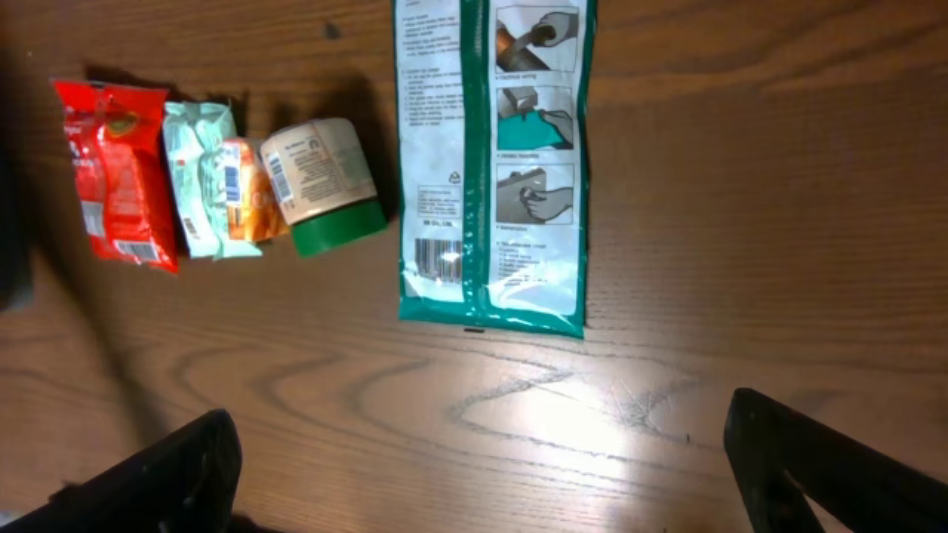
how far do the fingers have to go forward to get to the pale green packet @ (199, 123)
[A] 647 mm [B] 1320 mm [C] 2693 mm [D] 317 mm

[D] 317 mm

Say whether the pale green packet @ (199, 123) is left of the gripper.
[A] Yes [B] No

[A] Yes

